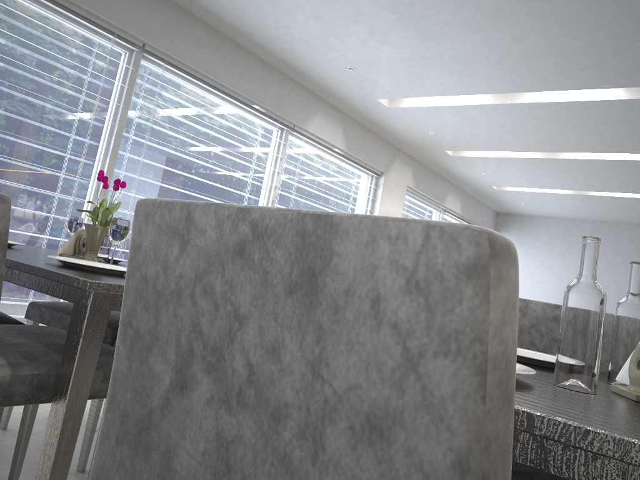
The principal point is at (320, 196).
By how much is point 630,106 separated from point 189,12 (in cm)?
353

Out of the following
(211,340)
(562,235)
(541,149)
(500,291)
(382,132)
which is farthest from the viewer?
(562,235)

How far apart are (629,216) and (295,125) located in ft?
19.4

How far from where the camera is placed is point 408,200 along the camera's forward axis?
764 centimetres

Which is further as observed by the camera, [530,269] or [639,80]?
[530,269]

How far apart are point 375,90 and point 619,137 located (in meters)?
2.32

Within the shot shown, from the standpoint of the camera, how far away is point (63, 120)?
362 cm

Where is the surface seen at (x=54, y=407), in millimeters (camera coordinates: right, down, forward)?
(-496, 393, 1031)

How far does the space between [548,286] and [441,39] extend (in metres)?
6.85

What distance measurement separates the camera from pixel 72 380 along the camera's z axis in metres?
1.02

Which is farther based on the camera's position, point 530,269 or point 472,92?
point 530,269

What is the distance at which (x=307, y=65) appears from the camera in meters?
4.82

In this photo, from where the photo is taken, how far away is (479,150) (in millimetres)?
6397

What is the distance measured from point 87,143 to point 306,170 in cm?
252

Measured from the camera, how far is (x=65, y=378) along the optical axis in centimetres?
103

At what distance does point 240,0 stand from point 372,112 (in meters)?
2.26

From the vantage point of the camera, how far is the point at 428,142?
21.3ft

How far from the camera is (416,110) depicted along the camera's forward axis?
17.9ft

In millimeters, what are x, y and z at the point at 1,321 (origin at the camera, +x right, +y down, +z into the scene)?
(-857, 337, 1487)

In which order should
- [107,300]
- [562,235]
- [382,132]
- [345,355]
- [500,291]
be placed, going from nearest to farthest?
[500,291] < [345,355] < [107,300] < [382,132] < [562,235]

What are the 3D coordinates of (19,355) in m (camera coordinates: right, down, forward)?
(-0.59, 0.31, 1.09)

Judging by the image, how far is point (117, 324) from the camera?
1.79 m

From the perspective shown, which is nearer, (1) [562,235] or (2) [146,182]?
(2) [146,182]
